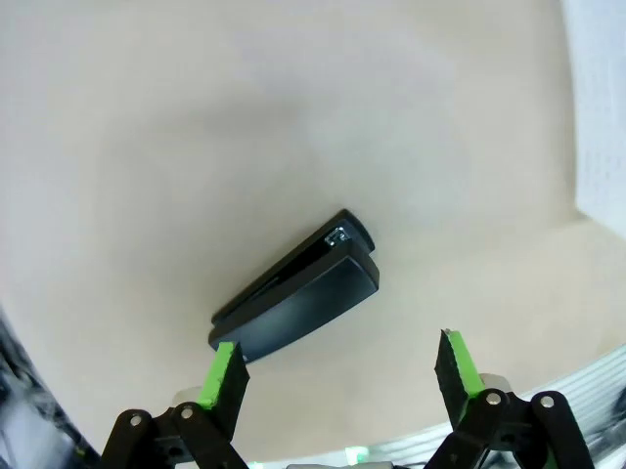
Check if the point at (46, 249) is closer to camera than the black stapler seen at (298, 299).
A) Yes
B) No
B

What depth does the camera see the point at (339, 303) at?
A) 12.7 cm
B) 18.6 cm
C) 8.8 cm
B

Estimate the camera's range to the point at (613, 158).
A) 17.6 cm
B) 36.9 cm
A

What's the straight distance from the black stapler seen at (298, 299) over to the point at (128, 445)?
A) 5.8 cm
B) 12.0 cm
B

Is it the point at (128, 445) or the point at (282, 226) that's farther from the camera?
A) the point at (282, 226)
B) the point at (128, 445)
A

Please compute the straight-line distance between the point at (282, 226) and the point at (339, 303).
A) 6.7 cm
B) 4.6 cm
A

The point at (46, 249) is how far from the point at (249, 432)?
A) 58.3 cm
B) 23.3 cm
C) 36.8 cm
B

